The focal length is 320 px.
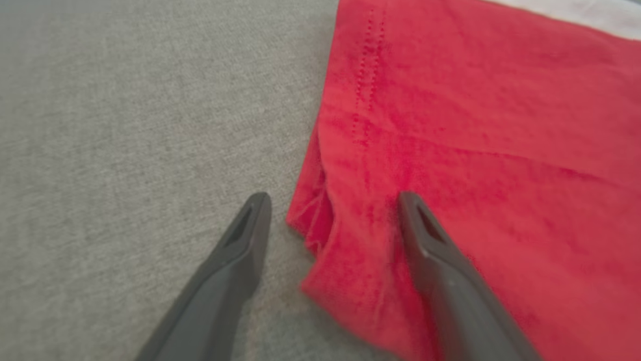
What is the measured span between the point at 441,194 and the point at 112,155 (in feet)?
0.353

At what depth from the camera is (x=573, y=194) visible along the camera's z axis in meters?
0.099

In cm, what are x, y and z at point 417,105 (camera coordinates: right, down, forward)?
(3.7, -2.8, 11.8)

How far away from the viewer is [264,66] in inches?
5.34

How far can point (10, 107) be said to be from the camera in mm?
117

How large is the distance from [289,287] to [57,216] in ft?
0.232

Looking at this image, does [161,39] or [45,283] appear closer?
[45,283]

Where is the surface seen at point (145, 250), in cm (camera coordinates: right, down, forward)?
(-4.8, 1.9, 9.2)

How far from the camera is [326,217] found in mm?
96

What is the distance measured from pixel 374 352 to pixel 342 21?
4.81 inches

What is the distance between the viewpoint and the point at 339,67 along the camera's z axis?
0.126m

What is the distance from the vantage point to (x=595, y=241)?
9.1cm

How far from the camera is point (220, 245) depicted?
0.274 ft

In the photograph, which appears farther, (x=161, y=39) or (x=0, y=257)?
(x=161, y=39)

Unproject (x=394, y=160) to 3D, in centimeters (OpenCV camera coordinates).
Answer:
(2.5, -0.7, 10.7)

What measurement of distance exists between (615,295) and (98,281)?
0.142m

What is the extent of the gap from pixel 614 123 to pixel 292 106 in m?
0.127

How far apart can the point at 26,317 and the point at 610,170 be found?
7.13 inches

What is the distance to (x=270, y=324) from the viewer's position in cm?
8.4

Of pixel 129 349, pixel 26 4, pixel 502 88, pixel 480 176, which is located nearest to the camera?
pixel 129 349

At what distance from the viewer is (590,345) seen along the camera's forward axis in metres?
0.074

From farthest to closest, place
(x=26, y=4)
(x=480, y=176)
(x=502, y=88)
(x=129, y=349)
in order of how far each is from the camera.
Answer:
1. (x=26, y=4)
2. (x=502, y=88)
3. (x=480, y=176)
4. (x=129, y=349)

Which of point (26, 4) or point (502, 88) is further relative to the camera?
point (26, 4)
